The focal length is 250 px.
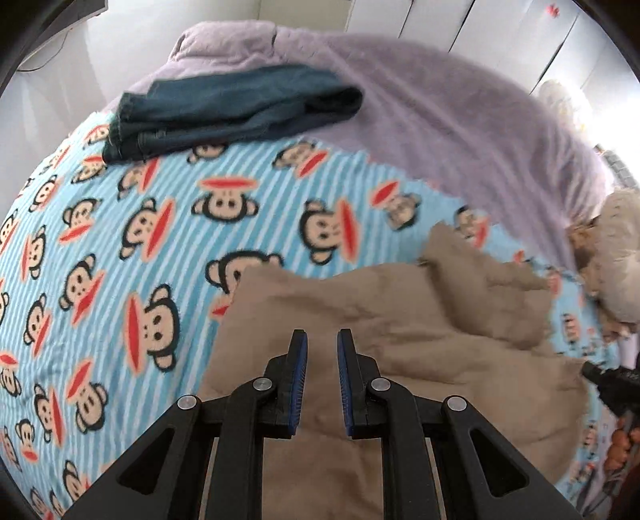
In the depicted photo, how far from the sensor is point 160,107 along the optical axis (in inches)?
9.96

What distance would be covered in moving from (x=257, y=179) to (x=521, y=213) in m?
0.558

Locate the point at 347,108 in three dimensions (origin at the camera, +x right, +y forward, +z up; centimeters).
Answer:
(4.7, 37.3, 29.8)

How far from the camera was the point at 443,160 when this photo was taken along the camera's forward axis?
0.406 m

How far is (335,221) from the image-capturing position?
0.922 feet

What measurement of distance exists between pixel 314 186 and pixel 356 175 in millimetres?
64

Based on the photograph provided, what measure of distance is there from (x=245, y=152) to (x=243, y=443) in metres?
0.342

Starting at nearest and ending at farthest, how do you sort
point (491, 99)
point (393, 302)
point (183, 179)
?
point (393, 302), point (183, 179), point (491, 99)

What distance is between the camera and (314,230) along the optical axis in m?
0.271

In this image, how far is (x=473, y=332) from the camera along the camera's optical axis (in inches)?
8.82

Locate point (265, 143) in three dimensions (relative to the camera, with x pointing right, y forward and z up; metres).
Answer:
(-0.083, 0.323, 0.191)

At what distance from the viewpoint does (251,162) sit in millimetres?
297

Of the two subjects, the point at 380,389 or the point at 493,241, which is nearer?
the point at 380,389

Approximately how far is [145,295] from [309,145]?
0.965 feet

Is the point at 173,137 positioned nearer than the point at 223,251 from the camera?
No

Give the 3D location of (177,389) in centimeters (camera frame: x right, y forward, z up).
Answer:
(-13.0, 17.7, -10.5)

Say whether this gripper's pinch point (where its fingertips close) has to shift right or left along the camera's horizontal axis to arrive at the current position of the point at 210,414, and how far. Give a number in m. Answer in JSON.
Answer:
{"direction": "left", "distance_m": 0.035}

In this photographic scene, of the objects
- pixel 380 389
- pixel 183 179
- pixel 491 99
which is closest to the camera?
pixel 380 389

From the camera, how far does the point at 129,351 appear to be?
0.176 m

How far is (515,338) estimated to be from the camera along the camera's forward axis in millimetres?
233

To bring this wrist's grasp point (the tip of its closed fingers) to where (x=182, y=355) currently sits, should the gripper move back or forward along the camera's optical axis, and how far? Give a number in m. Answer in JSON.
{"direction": "forward", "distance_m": 0.059}

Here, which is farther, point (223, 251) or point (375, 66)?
point (375, 66)

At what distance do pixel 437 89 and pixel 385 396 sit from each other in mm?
722

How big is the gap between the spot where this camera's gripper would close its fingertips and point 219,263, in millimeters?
148

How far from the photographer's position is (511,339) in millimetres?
232

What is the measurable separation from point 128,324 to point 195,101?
345 mm

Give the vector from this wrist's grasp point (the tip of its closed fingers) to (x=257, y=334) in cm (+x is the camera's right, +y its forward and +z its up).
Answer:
(-4.0, 1.8, -0.4)
